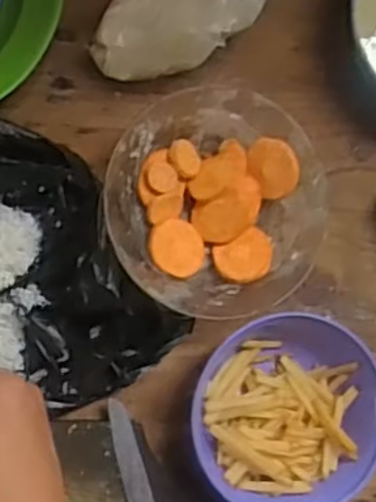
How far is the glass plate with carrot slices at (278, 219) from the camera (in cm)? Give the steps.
Edges: (214, 84), (214, 320)
Physical size ≈ 17.4 cm
Size in pixels = 320 - 84 = 236 px
Focal length ≈ 750 px
Distance from the camera = focal length · physical size / size in pixels = 750 · 17.4 / 236 = 55.3 cm
